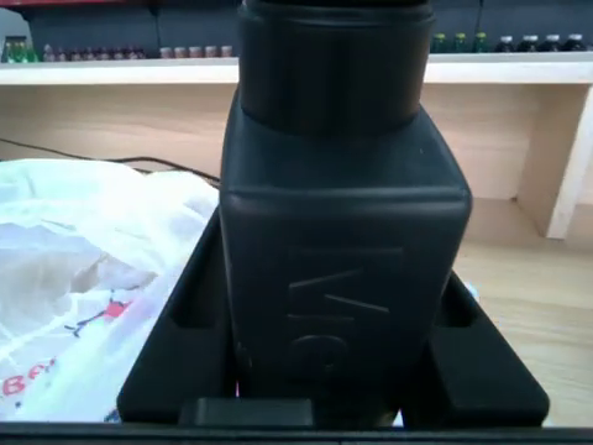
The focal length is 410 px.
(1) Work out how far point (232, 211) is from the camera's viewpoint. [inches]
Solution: That's 2.2 inches.
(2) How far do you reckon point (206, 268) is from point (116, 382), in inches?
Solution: Estimated: 5.4 inches.
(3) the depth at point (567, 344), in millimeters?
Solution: 302 millimeters.
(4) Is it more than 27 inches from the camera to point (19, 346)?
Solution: no
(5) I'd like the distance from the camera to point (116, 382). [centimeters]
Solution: 19.2 centimeters, roughly.
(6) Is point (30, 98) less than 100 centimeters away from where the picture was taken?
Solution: yes
